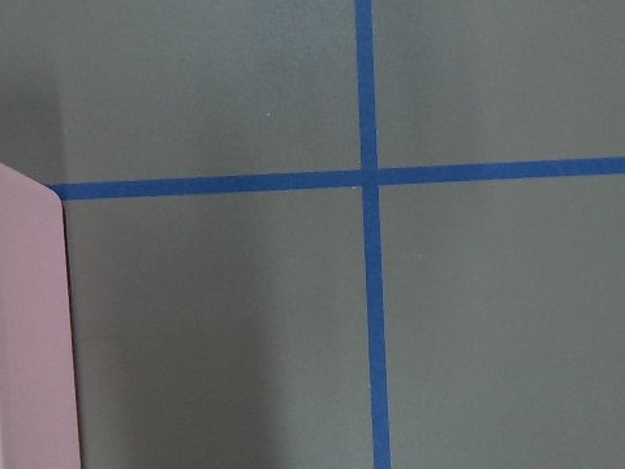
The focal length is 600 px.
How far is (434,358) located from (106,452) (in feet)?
0.68

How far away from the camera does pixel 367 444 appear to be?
358mm

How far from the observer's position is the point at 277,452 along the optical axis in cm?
36.0

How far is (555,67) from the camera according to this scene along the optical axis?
1.203ft

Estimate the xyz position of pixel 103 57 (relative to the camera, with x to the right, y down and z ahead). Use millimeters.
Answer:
(-129, -109, 378)

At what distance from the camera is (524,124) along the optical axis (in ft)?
1.20

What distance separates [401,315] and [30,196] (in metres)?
0.22

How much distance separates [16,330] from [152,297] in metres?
0.09

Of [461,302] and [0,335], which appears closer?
[0,335]

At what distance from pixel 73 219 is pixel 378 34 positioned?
0.716 feet

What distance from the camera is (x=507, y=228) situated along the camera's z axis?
36.2 centimetres

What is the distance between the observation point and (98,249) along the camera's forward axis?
0.37 m

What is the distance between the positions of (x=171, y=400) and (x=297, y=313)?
0.307 feet

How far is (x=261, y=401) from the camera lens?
1.187 feet

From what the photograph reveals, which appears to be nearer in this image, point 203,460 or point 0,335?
point 0,335

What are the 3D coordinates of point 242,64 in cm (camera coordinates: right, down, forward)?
(-4.3, -10.4, 37.4)

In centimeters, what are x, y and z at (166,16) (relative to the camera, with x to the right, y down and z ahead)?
(-9.0, -13.4, 37.8)

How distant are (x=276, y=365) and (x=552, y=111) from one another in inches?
8.93

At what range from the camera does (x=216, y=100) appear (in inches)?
14.71

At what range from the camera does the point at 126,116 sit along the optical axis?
375mm

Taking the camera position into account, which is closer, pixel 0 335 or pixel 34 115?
pixel 0 335
